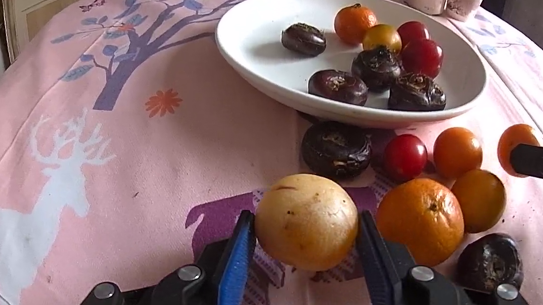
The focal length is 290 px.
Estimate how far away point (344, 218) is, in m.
0.109
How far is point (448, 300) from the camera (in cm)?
6.1
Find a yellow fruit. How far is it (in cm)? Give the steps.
Location: (306, 221)
Edge pixels: (260, 200), (354, 243)
Apparent size = sqrt((354 - 260)^2 + (243 - 200)^2) = 103 px
Real size ≈ 4.0 cm
Depth = focal length * real size / apparent size = 290 * 4.0 / 103 = 11.3 cm
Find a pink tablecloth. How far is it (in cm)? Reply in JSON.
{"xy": [119, 167], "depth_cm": 16.9}
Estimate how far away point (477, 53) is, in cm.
24.9
